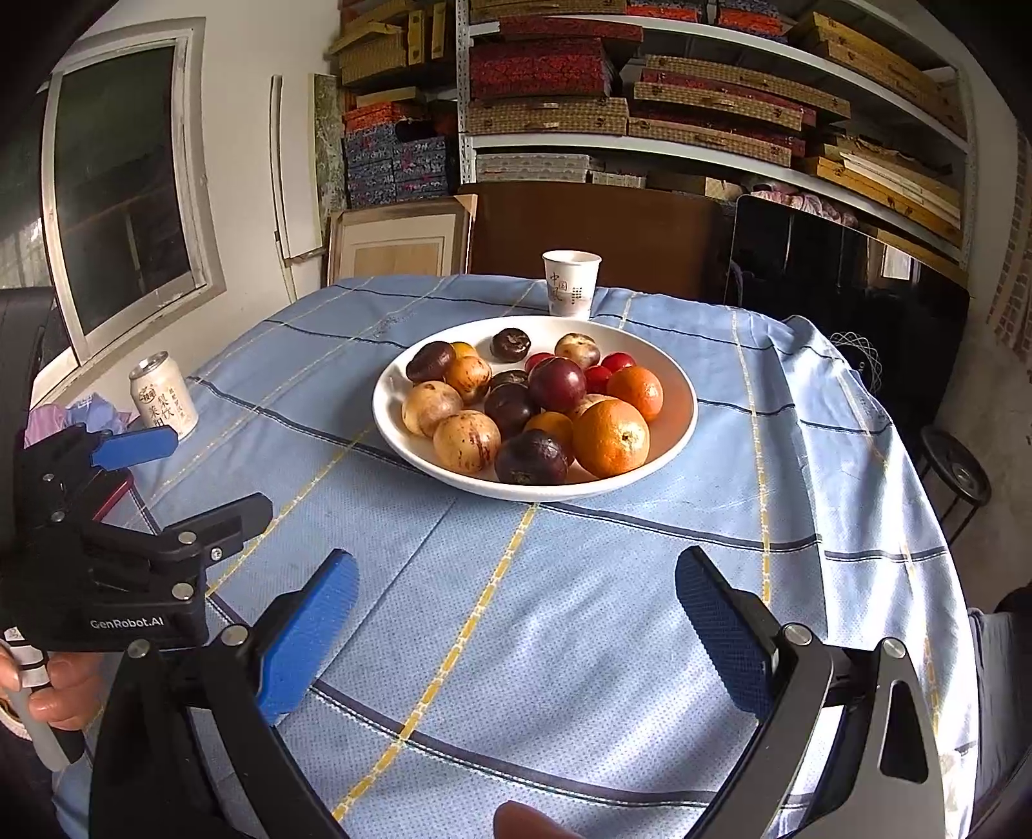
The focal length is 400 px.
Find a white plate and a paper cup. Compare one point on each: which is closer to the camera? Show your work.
White plate: pixel (387, 401), depth ≈ 30.5 cm
Paper cup: pixel (571, 283), depth ≈ 45.3 cm
Compare the depths: 30.5 < 45.3
Answer: white plate
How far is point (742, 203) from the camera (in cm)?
86.2
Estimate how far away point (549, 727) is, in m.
0.15
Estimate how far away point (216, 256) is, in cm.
98.8
